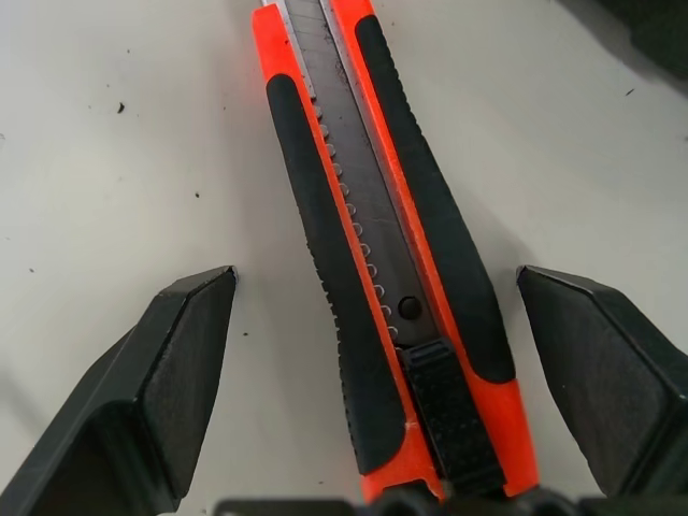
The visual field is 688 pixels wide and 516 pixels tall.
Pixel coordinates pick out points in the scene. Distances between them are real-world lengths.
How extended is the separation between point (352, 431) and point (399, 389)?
1.2 cm

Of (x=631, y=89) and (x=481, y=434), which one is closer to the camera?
(x=481, y=434)

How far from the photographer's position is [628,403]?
6.6 centimetres

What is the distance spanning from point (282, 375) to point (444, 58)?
86 mm

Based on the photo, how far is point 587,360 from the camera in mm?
76

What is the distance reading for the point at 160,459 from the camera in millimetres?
65

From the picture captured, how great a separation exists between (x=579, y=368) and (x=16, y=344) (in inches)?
4.81

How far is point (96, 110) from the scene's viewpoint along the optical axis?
0.336ft

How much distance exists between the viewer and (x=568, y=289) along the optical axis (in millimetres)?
81

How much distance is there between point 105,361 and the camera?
65 mm

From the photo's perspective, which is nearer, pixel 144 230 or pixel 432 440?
pixel 432 440

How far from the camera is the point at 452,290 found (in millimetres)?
85

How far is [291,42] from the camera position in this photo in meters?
0.094

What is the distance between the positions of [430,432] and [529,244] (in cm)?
5.2

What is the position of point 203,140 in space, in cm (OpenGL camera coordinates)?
(-3.4, 2.9, -10.2)

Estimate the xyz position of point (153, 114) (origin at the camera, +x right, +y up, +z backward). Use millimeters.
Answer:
(-47, 36, -102)

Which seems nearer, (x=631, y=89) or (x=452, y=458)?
(x=452, y=458)

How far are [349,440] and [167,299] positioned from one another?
0.052 metres

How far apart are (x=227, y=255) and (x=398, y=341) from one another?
0.146 feet

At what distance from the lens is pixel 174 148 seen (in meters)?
0.101

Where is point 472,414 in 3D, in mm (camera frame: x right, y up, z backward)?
(24, -29, -79)
